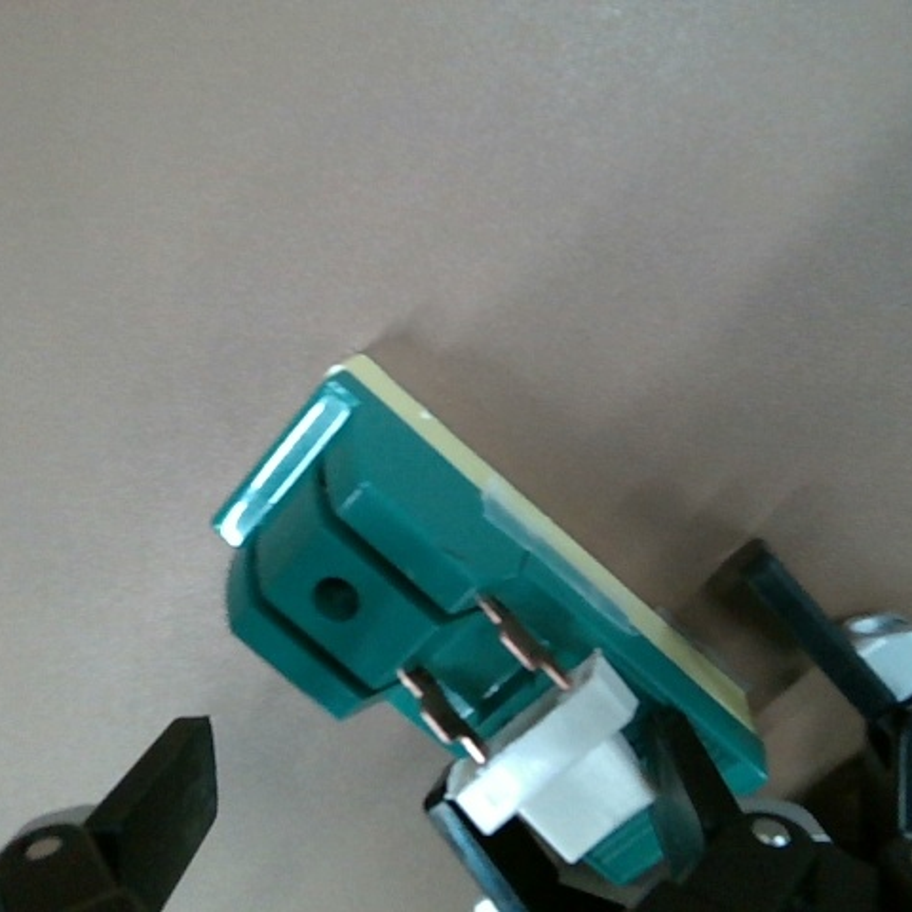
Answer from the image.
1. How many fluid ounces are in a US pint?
16 fluid ounces
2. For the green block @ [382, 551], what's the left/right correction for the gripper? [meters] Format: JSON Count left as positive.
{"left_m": 0.006}
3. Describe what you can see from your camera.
A green, plastic-looking device with a pale yellow edge sits against a plain brownish-grey surface. Black gripper parts reach in from the bottom of the view, and some of them are around a white piece by the device.
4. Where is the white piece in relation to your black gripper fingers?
The white piece is between the black fingers of a gripper.
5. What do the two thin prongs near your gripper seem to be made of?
They seem to be made of a coppery metal.
